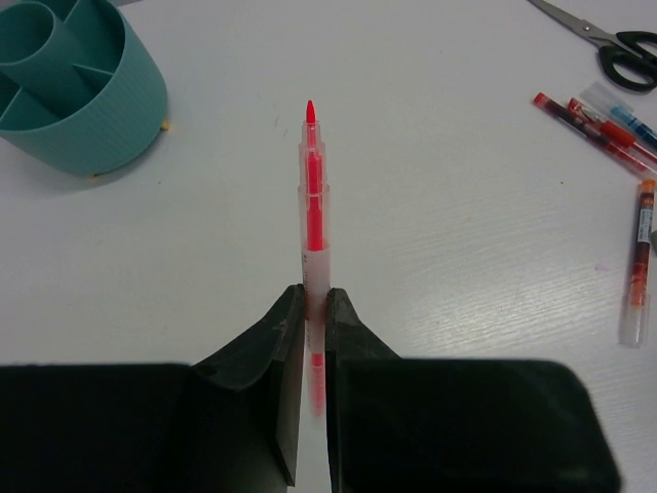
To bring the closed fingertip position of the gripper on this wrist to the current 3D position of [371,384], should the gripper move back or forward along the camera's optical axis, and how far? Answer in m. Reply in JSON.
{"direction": "back", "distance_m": 0.116}

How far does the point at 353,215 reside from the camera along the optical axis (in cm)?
35.8

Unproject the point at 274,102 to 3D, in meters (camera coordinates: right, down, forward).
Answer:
(-0.057, -0.151, 0.405)

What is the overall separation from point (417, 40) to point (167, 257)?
32.8cm

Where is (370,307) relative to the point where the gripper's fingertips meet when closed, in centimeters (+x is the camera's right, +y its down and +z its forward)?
(3.8, 3.0, 18.2)

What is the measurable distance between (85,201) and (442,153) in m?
0.349

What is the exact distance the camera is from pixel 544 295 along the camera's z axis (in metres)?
0.319

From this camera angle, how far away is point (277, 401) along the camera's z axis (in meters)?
0.077

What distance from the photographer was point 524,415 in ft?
0.103

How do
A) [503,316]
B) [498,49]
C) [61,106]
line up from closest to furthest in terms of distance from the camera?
[503,316] → [61,106] → [498,49]

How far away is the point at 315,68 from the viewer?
412 mm

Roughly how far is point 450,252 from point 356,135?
14.2cm

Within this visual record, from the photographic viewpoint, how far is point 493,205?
34.6 centimetres

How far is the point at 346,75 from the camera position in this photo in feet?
1.329

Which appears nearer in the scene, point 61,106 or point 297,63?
point 61,106

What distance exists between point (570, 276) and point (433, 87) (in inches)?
8.42

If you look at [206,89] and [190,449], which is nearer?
[190,449]

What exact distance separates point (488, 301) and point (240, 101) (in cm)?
30.6

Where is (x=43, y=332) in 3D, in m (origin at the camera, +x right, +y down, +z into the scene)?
(-0.258, 0.072, 0.355)

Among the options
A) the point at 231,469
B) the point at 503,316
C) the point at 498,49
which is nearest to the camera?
the point at 231,469

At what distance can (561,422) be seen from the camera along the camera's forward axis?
0.031 metres

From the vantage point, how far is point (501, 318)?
31.7 centimetres

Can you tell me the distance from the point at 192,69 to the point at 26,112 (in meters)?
0.166

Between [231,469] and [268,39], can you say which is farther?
[268,39]

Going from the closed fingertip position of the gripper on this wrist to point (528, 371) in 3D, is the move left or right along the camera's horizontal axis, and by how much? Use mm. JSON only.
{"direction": "right", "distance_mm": 23}

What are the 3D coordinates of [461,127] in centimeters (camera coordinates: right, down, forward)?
(12.1, -11.5, 37.3)

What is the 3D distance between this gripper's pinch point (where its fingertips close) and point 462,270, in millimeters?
216
